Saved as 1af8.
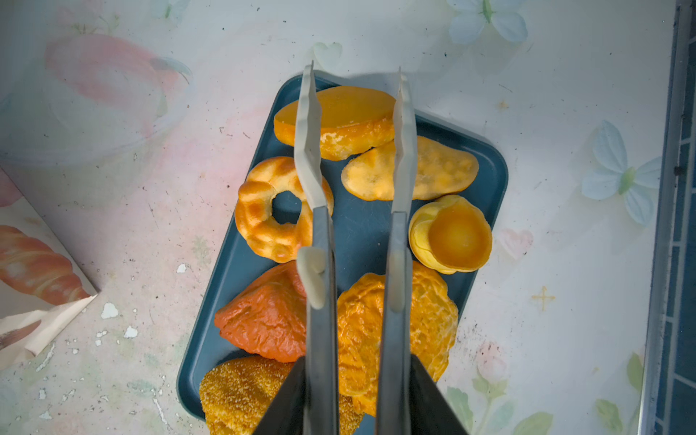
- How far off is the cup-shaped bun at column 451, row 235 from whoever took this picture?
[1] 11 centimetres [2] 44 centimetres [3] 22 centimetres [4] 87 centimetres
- 3
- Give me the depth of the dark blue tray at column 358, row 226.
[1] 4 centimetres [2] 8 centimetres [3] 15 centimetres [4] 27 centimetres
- 4
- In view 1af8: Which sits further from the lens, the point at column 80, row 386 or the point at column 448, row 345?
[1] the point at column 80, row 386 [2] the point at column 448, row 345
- 1
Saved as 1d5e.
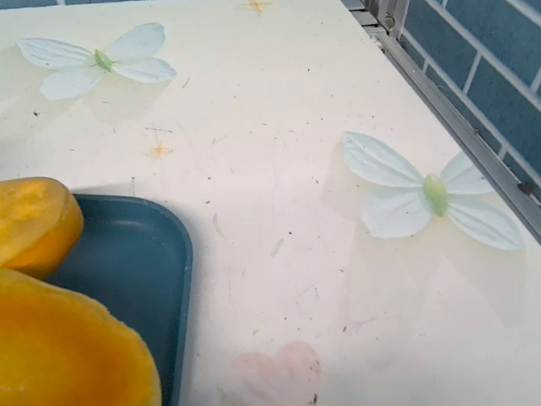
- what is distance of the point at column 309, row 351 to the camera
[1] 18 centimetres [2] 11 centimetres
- 1
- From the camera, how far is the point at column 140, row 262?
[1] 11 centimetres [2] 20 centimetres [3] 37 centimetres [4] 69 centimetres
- 2
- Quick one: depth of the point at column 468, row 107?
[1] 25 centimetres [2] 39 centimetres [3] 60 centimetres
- 2
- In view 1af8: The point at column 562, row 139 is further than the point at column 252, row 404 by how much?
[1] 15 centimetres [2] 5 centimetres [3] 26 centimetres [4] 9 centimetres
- 2
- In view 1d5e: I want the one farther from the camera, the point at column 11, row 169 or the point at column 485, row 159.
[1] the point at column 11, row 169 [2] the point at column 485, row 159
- 2
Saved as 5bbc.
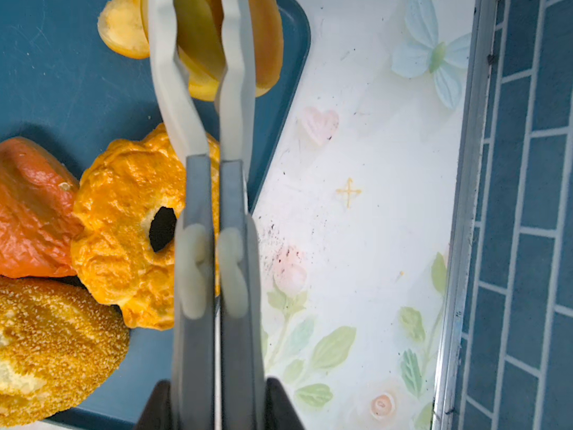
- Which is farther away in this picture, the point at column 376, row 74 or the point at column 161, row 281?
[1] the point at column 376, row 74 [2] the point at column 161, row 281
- 1
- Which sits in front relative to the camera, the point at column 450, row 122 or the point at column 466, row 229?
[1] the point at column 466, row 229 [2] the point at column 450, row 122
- 2
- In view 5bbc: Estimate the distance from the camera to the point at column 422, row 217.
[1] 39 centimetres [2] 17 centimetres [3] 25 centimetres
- 1
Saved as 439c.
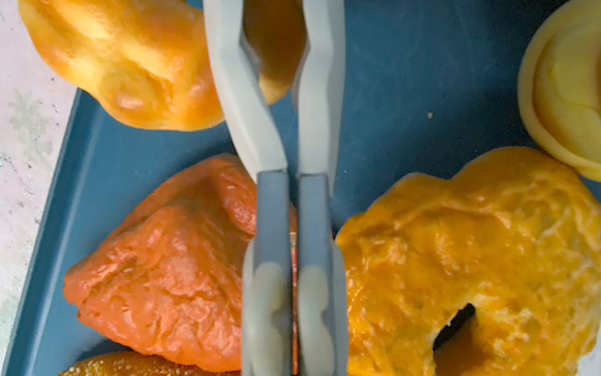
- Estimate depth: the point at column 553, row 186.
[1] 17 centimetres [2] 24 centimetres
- 1
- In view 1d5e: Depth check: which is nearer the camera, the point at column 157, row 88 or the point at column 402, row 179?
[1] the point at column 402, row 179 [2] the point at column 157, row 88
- 1
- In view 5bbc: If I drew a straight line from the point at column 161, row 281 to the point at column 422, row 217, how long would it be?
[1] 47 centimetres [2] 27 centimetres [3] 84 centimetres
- 2
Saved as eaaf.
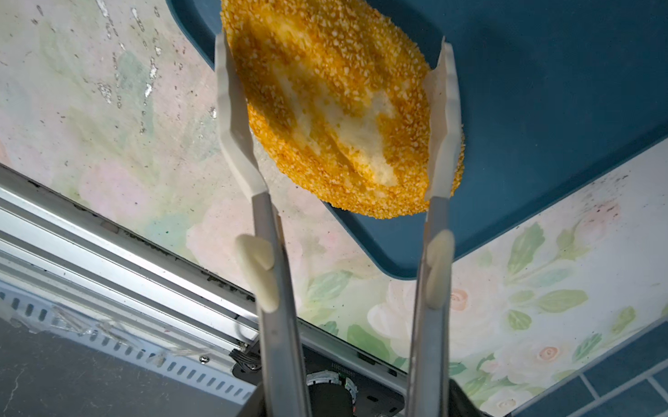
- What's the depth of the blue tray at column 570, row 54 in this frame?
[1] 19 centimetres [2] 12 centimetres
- 1
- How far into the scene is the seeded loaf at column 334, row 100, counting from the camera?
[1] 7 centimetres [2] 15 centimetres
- 2
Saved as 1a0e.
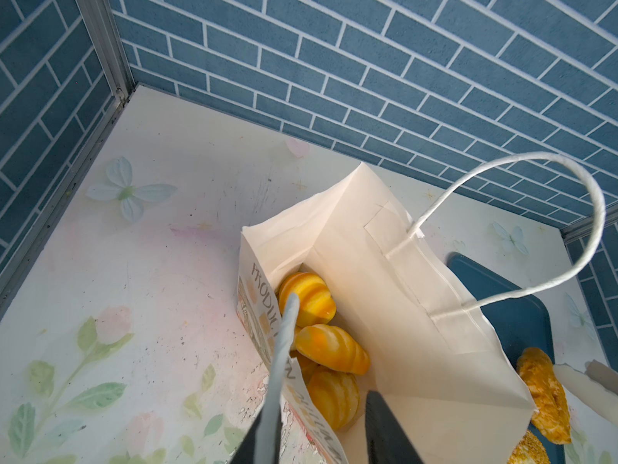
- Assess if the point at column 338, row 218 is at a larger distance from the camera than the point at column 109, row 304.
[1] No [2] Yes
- 1
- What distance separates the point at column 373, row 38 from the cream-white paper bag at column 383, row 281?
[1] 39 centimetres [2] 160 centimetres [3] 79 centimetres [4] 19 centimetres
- 1
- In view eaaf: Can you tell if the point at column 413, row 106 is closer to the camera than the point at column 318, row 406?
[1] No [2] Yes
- 2
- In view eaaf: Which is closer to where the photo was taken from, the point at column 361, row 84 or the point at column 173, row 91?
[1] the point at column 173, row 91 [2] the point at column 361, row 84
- 2
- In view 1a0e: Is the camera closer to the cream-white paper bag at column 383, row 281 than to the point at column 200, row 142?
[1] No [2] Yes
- 2
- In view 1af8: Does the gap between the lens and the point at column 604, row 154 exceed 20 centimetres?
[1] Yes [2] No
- 1
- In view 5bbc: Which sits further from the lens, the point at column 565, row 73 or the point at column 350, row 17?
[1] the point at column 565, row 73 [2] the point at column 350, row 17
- 1
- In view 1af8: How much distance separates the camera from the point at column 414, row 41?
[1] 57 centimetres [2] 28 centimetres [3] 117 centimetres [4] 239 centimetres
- 2
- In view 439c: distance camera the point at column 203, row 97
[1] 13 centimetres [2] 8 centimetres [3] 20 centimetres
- 1
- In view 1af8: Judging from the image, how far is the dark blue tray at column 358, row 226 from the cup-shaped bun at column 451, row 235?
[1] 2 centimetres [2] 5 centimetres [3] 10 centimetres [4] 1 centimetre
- 3
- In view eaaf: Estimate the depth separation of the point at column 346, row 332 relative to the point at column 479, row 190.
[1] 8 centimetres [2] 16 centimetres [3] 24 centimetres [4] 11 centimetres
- 1
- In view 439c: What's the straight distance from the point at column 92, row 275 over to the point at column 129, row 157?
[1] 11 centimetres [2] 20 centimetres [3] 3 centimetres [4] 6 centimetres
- 4
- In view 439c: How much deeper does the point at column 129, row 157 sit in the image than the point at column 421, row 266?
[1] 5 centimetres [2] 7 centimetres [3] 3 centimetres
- 2
